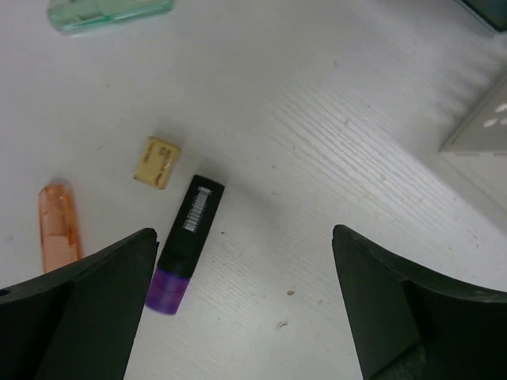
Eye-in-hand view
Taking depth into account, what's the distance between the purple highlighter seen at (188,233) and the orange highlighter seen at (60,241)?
3.7 inches
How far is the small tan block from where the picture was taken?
8.6 inches
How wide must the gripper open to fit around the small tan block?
0.9 inches
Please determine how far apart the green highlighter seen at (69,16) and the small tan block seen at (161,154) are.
4.3 inches
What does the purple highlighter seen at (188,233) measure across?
1.0 inches
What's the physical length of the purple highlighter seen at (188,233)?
4.0 inches
